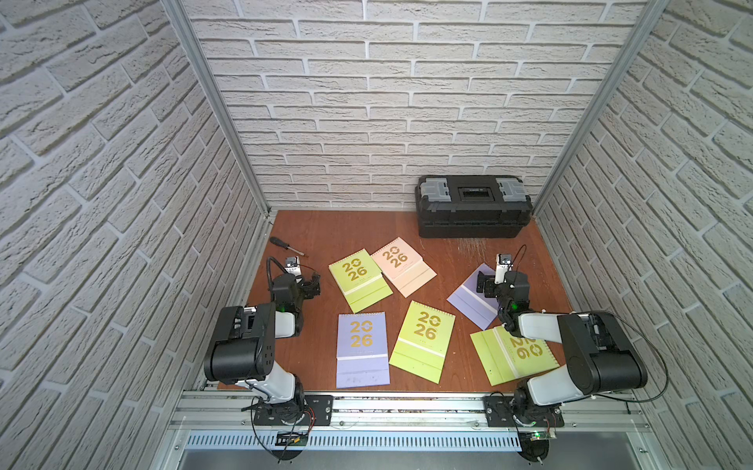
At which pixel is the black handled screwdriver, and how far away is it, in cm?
(276, 241), 110.9 cm
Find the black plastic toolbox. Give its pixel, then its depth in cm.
(448, 206), 101.4 cm
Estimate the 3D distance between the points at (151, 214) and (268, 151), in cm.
49.3
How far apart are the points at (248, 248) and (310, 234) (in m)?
0.256
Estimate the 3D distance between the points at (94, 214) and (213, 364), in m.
0.371
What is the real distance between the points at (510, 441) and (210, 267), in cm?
97.7
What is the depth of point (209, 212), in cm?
88.1
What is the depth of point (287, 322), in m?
0.683
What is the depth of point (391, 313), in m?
0.937
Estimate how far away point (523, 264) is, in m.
1.068
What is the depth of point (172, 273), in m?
0.728
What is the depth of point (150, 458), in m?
0.679
